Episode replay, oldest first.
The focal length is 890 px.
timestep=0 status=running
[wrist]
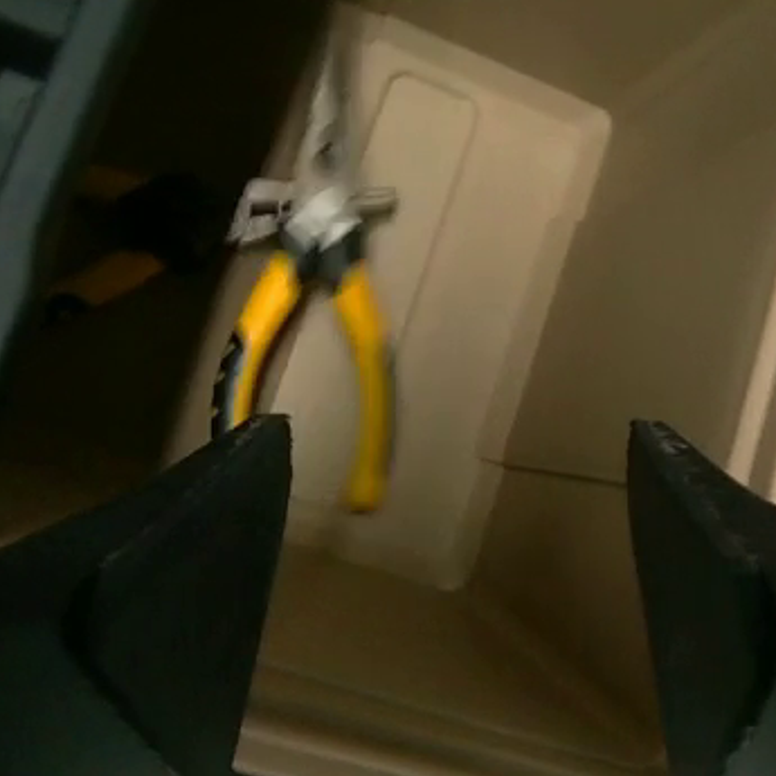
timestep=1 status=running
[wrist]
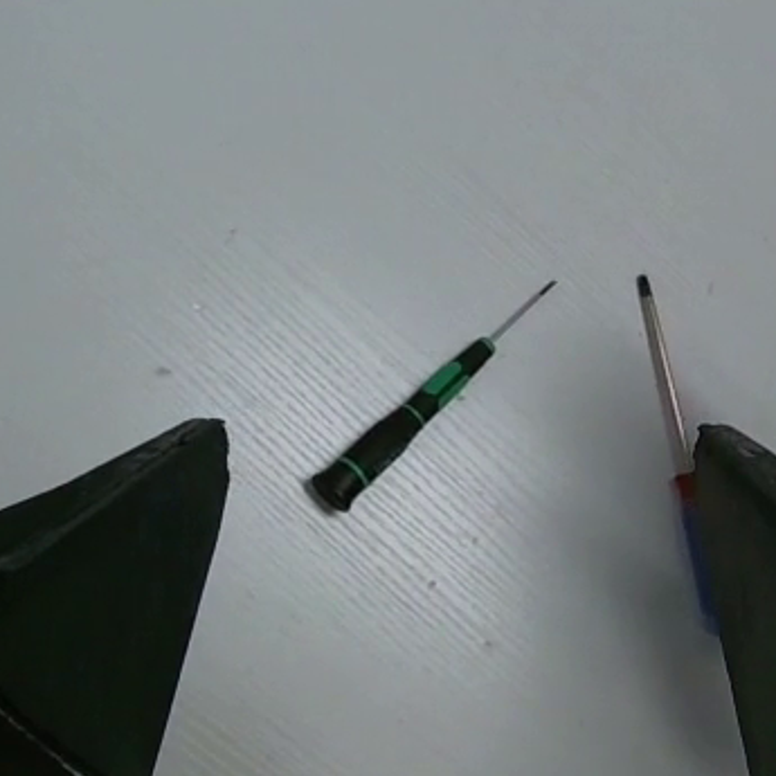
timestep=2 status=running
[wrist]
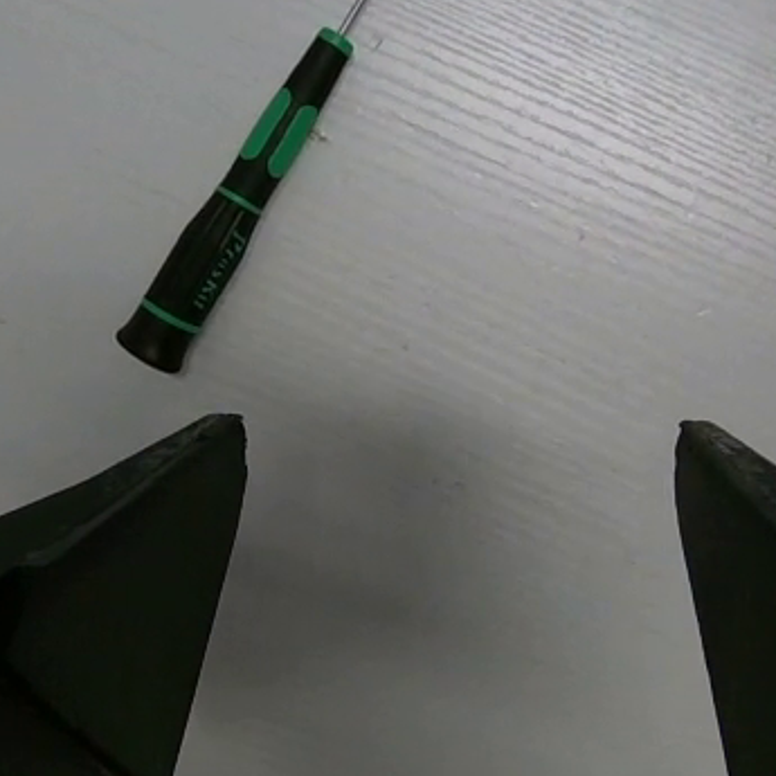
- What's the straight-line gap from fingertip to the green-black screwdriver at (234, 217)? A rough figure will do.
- 11 centimetres
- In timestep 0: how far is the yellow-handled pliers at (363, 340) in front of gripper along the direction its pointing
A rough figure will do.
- 12 centimetres
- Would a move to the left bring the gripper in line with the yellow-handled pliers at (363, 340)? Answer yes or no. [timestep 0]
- Yes
